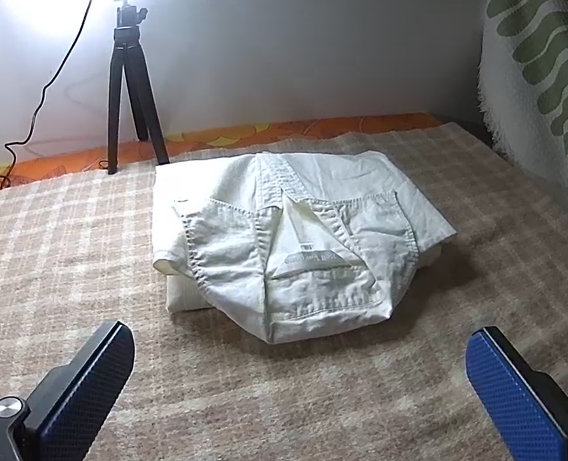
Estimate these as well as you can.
[request] How far into the scene is the surface at (x=344, y=57), counting from the camera? (in cm) No need to be exact. Just the number.
[reply] 57
[request] How far into the scene is the surface at (x=237, y=125), counting from the camera? (in cm) No need to be exact. Just the number.
[reply] 59
[request] How far into the scene is the surface at (x=200, y=307), counting from the camera? (in cm) No need to be exact. Just the number.
[reply] 30
[request] How far into the scene is the surface at (x=464, y=265), counting from the camera? (in cm) No need to be exact. Just the number.
[reply] 35
